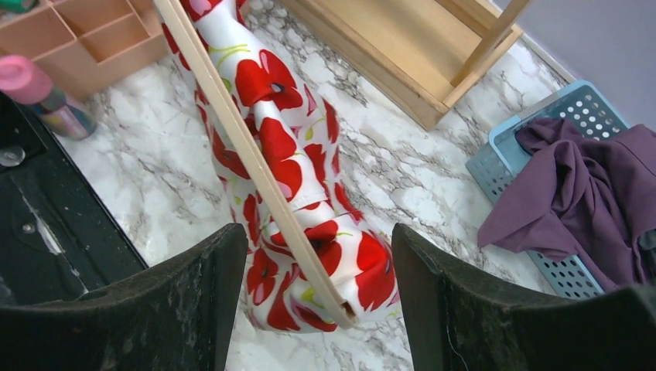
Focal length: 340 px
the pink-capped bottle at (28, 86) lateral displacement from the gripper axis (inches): left: 12.1
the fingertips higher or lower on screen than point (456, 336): higher
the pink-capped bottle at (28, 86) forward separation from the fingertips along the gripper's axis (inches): 8.6
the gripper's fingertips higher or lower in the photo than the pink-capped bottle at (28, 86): lower
